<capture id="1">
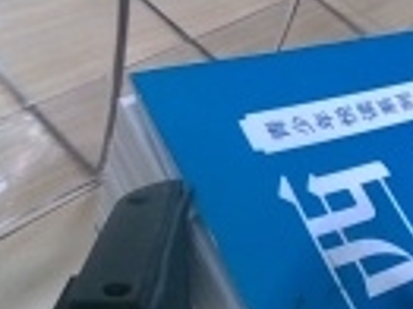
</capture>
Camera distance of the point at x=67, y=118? I'd estimate 25.5 cm.
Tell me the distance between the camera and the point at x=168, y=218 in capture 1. It's 9.0 cm away.
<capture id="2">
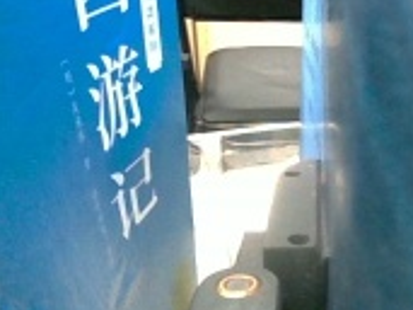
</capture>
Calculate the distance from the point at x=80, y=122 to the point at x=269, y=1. That's roughly 83.9 cm.
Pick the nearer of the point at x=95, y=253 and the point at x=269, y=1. Closer: the point at x=95, y=253
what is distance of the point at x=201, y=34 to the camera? 133.2 cm or so.
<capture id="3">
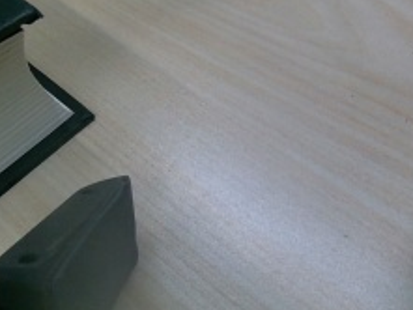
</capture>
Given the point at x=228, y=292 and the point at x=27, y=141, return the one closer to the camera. I'd say the point at x=228, y=292.
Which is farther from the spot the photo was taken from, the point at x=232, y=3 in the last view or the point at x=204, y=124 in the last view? The point at x=232, y=3 in the last view is the farther one.
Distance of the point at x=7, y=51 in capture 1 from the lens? Its depth is about 27.1 cm.
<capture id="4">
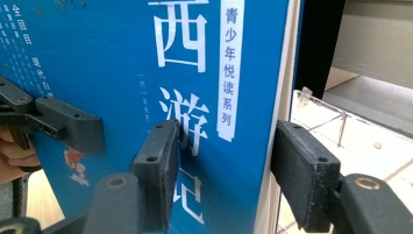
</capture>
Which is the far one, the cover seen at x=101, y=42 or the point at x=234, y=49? My answer is the cover seen at x=101, y=42.
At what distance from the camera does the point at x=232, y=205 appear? 9.7 cm, roughly.
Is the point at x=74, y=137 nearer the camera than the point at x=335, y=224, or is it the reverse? The point at x=335, y=224.
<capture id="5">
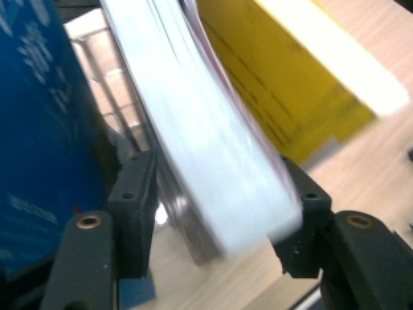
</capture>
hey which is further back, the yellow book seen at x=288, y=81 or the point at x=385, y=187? I'd go with the point at x=385, y=187.
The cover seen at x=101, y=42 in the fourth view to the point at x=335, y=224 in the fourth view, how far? roughly 11.9 cm
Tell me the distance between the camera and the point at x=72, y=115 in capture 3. About 12.8 cm from the camera.
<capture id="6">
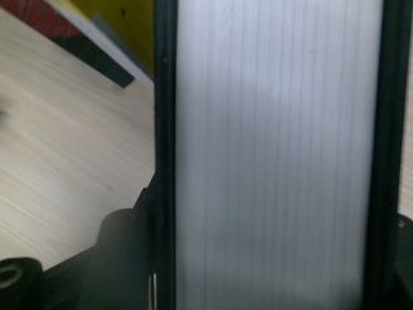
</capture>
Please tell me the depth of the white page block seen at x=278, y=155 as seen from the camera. Around 5.9 cm.
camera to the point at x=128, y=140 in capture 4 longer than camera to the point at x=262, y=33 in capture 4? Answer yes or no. yes
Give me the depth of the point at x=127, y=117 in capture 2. Looks like 16.1 cm.
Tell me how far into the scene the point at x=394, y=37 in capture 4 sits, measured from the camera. The depth is 126.5 cm.
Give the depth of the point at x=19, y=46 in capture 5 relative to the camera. Around 12.3 cm.
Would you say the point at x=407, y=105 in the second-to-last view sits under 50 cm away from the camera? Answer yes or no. yes
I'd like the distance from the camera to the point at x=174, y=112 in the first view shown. Depth: 13.2 cm.
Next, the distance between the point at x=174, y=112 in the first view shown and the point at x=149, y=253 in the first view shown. Approximately 5.5 cm.
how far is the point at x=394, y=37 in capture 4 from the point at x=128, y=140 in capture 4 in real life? Roughly 154.1 cm in a straight line.
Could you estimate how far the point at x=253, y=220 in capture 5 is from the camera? The point at x=253, y=220 in capture 5 sits about 9.1 cm away.
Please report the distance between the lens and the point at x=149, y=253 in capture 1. That's 8.0 cm.
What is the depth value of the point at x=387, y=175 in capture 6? 5.6 cm.
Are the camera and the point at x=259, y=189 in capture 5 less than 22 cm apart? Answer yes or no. yes
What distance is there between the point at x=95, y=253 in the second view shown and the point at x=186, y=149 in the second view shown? Just about 6.4 cm.
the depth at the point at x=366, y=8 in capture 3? Maybe 13.9 cm.
